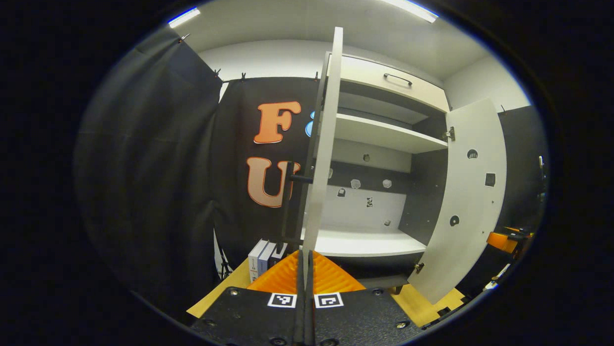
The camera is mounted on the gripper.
- closest to lens, the surface at x=184, y=185 or the surface at x=359, y=193: The surface at x=359, y=193.
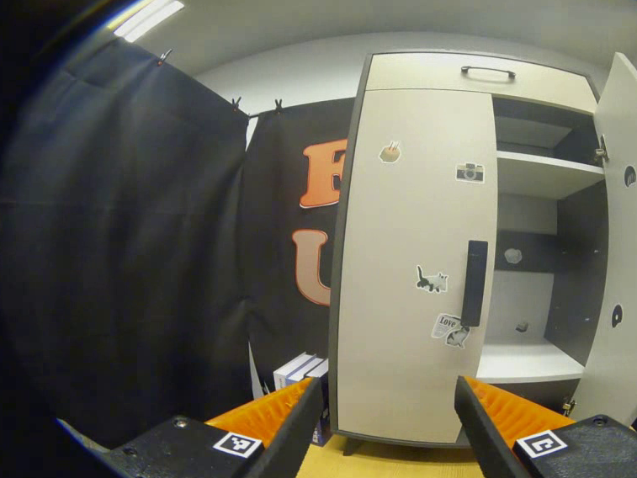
- closest to lens, the surface at x=346, y=204 or the surface at x=519, y=260: The surface at x=346, y=204.
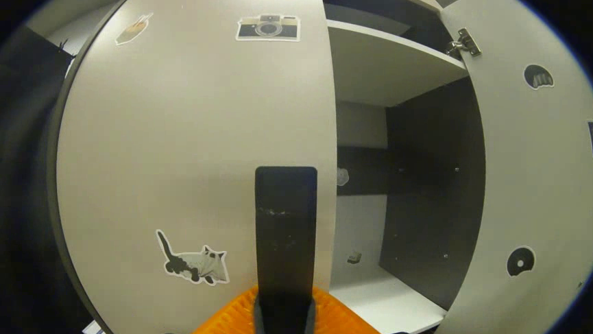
- closest to lens, the surface at x=456, y=115 or the surface at x=410, y=271: The surface at x=456, y=115.
